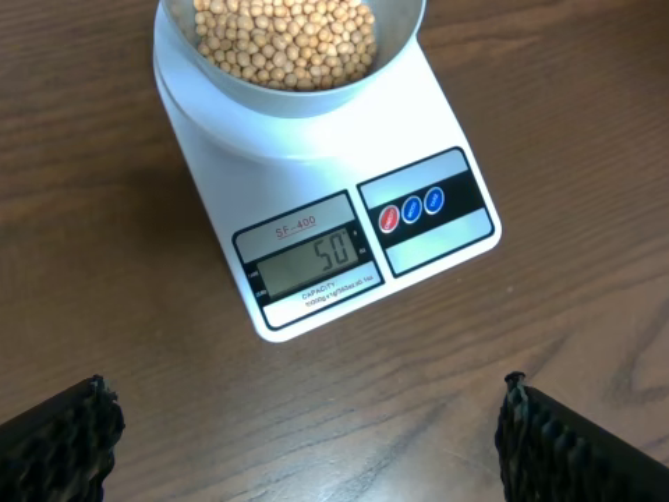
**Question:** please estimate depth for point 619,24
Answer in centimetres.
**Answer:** 32.9

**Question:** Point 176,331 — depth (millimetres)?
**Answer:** 239

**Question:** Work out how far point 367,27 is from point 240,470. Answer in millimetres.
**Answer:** 240

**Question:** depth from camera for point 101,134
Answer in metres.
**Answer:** 0.252

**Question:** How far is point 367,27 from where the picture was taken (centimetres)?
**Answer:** 23.9

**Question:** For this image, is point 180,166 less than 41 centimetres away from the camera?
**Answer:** Yes

